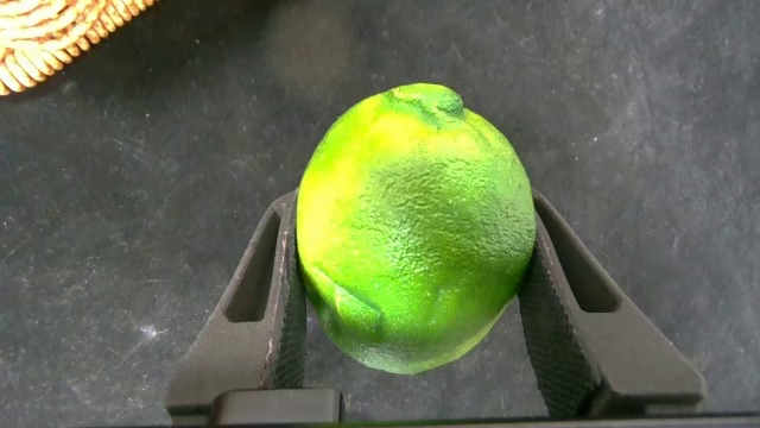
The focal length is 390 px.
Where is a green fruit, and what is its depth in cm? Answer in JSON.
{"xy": [416, 220], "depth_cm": 7.3}
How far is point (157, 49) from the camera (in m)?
0.115
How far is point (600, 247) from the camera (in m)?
0.174
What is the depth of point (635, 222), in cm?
17.8
